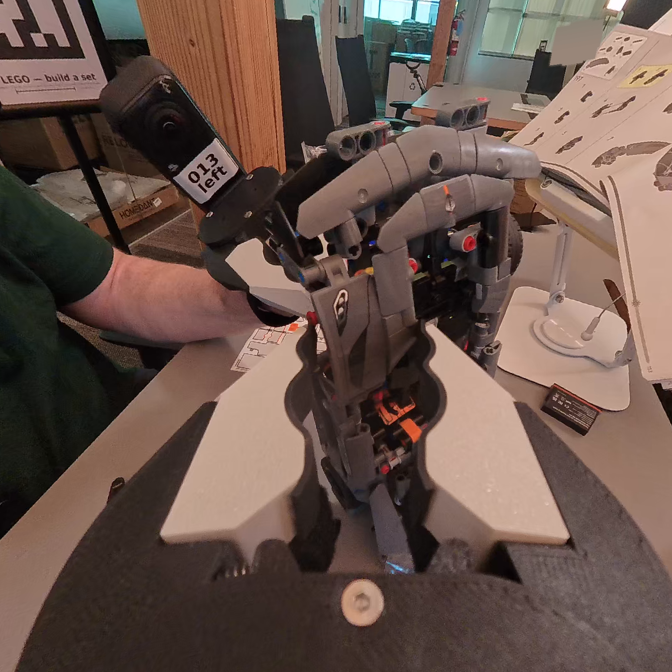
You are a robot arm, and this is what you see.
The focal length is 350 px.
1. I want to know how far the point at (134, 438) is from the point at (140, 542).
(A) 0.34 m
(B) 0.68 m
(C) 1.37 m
(A)
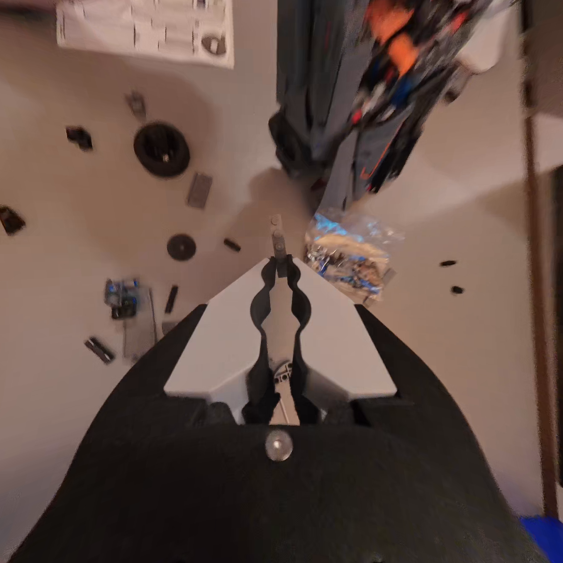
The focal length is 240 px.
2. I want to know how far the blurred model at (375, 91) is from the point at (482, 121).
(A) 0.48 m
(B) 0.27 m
(B)
